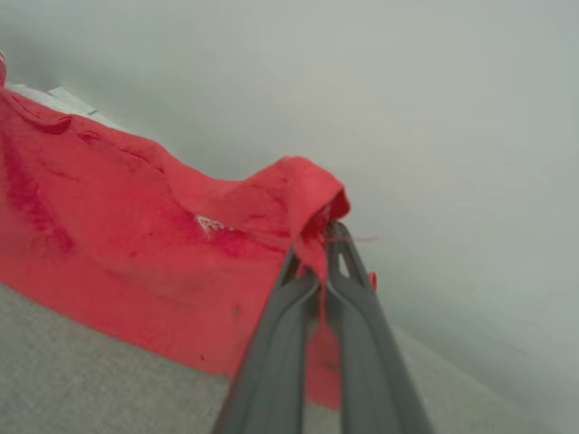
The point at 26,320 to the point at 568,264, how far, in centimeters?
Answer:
42.8
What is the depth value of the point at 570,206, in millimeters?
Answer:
284
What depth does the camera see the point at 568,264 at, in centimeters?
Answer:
31.2
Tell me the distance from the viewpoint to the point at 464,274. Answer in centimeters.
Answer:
38.1
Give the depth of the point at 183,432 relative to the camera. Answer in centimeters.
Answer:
18.6
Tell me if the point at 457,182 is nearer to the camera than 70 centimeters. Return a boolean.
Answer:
true
